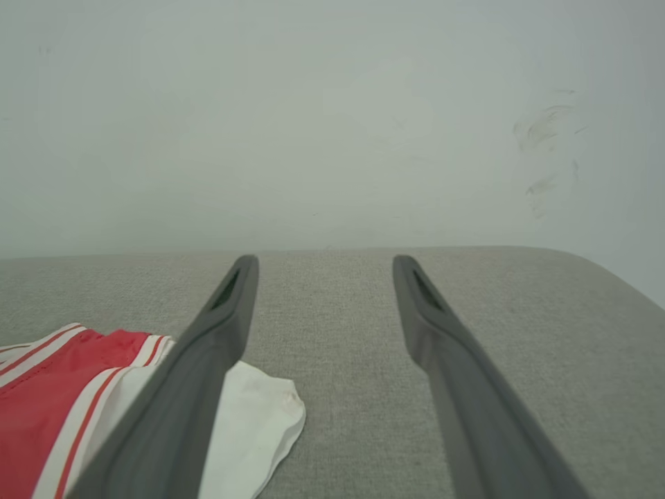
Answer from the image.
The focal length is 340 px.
The camera sees pixel 594,256 at a depth of 62.0 cm.
The camera sees the white sleeve at 254,415 at a depth of 19.8 cm.
The camera sees pixel 551,357 at a depth of 25.5 cm.
The camera sees the pale wall at 323,125 at a depth of 51.1 cm.
